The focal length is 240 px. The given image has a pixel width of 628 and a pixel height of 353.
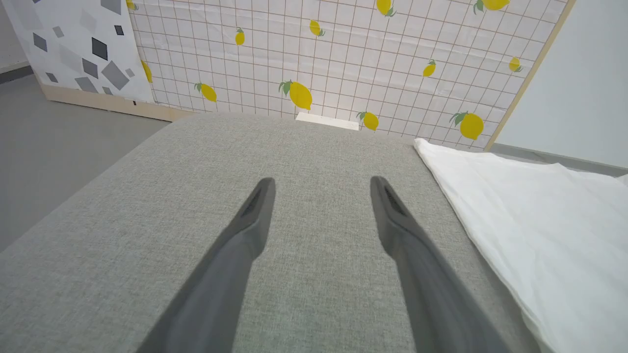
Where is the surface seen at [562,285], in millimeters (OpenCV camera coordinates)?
(187, 88, 169)

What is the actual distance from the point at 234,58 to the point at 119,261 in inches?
30.92

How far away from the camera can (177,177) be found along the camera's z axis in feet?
0.797

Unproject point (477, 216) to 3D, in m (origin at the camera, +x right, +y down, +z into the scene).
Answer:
(0.153, 0.045, 0.220)

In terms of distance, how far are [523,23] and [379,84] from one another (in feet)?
1.342

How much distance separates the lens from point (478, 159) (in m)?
0.318

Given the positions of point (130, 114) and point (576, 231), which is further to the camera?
point (130, 114)

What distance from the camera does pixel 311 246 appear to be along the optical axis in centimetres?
18.4

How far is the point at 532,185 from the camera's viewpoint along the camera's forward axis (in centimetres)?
27.6

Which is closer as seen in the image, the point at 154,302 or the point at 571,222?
the point at 154,302

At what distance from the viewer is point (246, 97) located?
2.909 ft

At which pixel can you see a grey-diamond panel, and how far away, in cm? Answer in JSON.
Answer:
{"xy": [73, 43], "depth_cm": 84.3}

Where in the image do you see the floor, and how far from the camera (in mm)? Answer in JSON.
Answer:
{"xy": [49, 146], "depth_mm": 835}

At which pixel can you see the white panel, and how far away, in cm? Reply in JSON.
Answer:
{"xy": [539, 220], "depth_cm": 22.6}

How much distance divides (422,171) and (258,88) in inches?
28.34

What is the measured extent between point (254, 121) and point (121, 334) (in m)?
0.278

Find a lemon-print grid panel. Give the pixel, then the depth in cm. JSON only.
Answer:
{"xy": [344, 49], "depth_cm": 73.9}

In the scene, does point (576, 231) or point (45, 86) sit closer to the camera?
point (576, 231)

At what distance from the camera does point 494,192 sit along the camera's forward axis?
254 millimetres

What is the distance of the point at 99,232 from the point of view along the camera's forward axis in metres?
0.182

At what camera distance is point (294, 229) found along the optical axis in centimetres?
19.6
